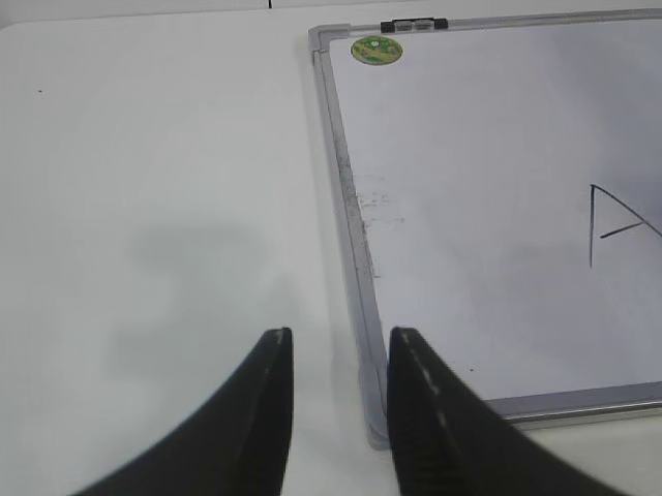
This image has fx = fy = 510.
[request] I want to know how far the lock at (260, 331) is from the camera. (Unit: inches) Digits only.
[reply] not in frame
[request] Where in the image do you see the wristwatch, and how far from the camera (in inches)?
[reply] wristwatch not found
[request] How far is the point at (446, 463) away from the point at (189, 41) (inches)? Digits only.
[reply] 23
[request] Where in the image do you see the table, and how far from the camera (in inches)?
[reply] (156, 186), 17 in
